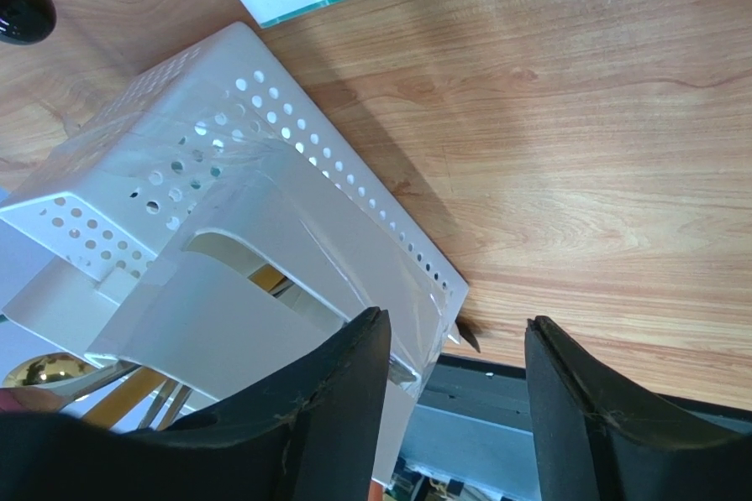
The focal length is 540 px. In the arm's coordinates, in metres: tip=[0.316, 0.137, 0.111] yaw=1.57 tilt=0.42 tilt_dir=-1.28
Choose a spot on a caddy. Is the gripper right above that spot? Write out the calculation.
Caddy: pixel (229, 205)
Where the gripper would land: (559, 94)
Error right in the image ≈ -0.099 m
Error up in the image ≈ -0.022 m
Image right, in the arm's axes = (cos(yaw), sin(yaw)) = (cos(1.57), sin(1.57)) = (0.001, 1.000)
Image up, in the arm's axes = (-sin(yaw), cos(yaw)) = (-1.000, 0.001)
Move = error right × image right + error up × image up = -0.099 × (0.001, 1.000) + (-0.022) × (-1.000, 0.001) = (0.022, -0.099) m
Target = tip + move = (0.316, 0.137) + (0.022, -0.099) = (0.338, 0.038) m
Length of the move = √(0.022² + (-0.099)²) = 0.101 m
Lined up (within 0.02 m)? 0.101 ≥ 0.02, so no
